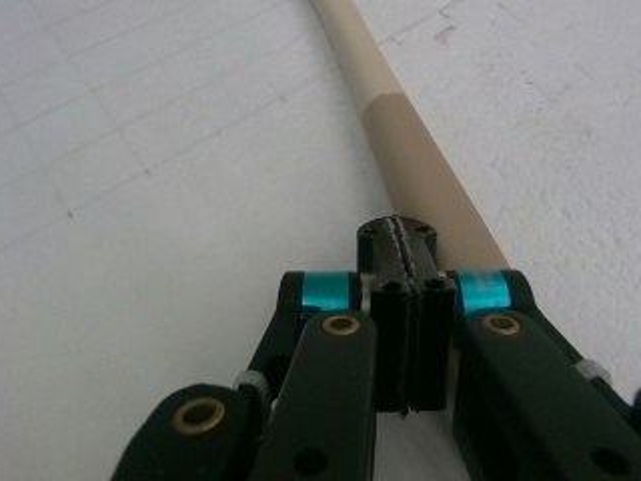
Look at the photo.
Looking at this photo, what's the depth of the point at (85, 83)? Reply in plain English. The point at (85, 83) sits about 14.7 cm away.
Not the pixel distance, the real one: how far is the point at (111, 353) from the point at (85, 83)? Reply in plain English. I get 9.2 cm.
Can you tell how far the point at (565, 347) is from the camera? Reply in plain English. I'd estimate 6.8 cm.
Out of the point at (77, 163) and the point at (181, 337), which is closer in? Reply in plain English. The point at (181, 337) is in front.
